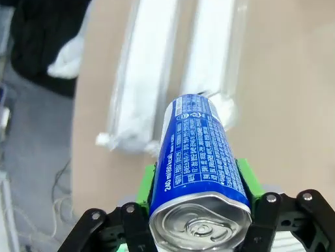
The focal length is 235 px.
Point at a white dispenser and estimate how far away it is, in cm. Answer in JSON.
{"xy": [153, 46], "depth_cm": 43.1}
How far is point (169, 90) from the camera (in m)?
0.439
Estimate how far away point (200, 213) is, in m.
0.097
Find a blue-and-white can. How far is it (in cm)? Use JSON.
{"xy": [199, 164], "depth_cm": 11.5}
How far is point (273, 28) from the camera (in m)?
0.468
